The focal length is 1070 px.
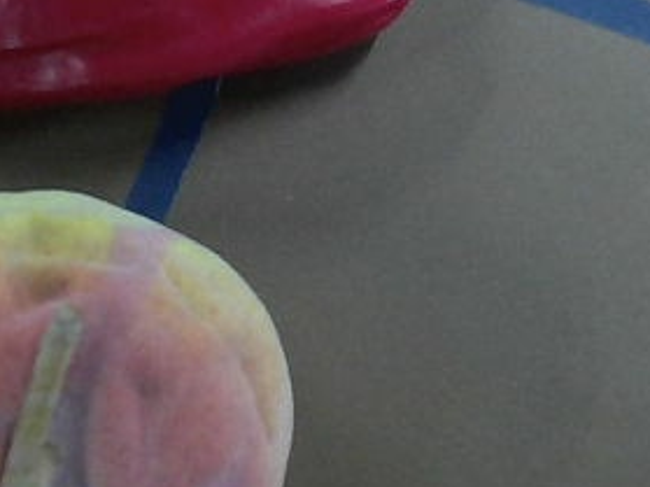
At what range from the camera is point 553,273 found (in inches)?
9.67

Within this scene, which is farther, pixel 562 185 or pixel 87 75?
pixel 562 185

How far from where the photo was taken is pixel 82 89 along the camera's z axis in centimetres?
22.7

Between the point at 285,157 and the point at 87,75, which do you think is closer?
the point at 87,75

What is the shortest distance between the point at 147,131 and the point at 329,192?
44mm

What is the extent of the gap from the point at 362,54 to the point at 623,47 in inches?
2.40

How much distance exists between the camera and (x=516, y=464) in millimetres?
241

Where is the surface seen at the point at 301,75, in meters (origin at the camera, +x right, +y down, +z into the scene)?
(-0.005, -0.039, 0.247)

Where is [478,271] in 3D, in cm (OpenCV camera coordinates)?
(3.5, 0.6, 24.5)

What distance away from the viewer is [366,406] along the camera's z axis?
240 mm

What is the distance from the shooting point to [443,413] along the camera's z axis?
0.792 ft

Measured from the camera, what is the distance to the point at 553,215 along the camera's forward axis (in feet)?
0.810

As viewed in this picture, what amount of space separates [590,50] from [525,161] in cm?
3.1

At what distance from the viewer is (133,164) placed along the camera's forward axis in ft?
0.798

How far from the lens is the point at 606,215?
0.811 feet

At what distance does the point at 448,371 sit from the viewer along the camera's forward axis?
9.55 inches

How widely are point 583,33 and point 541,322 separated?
0.068m

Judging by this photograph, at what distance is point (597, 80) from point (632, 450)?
0.276 feet

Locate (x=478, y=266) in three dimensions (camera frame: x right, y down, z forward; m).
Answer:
(0.035, 0.005, 0.245)

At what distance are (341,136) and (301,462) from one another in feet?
0.242
